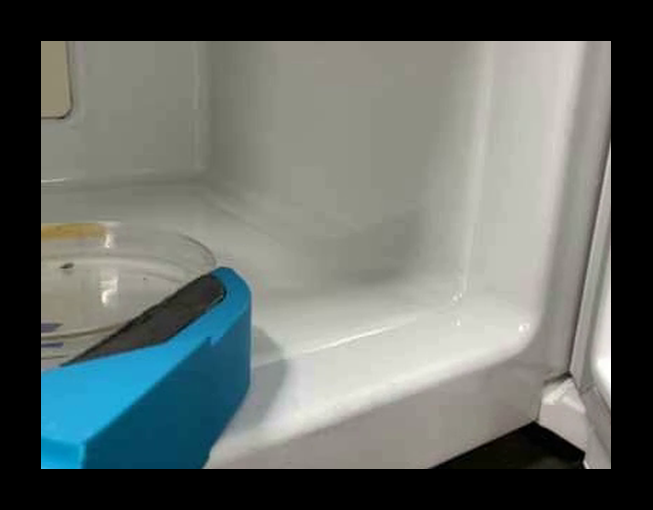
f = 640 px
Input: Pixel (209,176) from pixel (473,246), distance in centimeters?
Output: 20.0 centimetres
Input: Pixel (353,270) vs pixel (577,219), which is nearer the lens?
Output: pixel (577,219)
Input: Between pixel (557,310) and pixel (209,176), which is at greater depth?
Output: pixel (209,176)
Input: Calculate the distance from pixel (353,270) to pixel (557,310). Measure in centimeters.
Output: 8.6 centimetres
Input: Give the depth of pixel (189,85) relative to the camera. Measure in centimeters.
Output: 36.0 centimetres
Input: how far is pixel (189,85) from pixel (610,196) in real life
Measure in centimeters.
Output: 24.8 centimetres
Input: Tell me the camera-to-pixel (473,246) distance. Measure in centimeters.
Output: 22.6 centimetres
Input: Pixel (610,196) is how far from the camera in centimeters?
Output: 18.8 centimetres
